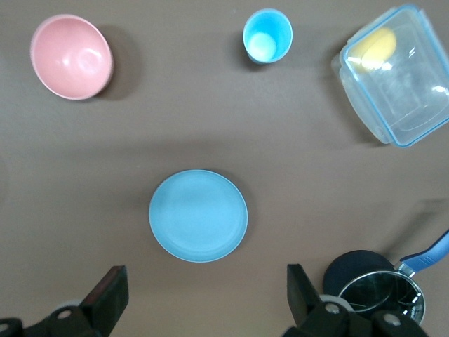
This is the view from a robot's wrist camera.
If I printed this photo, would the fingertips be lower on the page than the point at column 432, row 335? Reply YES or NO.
NO.

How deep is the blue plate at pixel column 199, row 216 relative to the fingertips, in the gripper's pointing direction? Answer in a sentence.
Moving straight along its axis, the tool tip reaches the level of the blue plate at pixel column 199, row 216 after 39.7 cm.

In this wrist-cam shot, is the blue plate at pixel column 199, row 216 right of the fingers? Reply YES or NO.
NO.

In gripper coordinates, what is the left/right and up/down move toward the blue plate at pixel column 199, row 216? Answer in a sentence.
Aligning the claw with the blue plate at pixel column 199, row 216 in the tool frame takes 4.1 cm to the left and 8.5 cm down.

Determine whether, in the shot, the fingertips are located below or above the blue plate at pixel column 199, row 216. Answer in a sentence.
The fingertips appear below the blue plate at pixel column 199, row 216 in the shot.

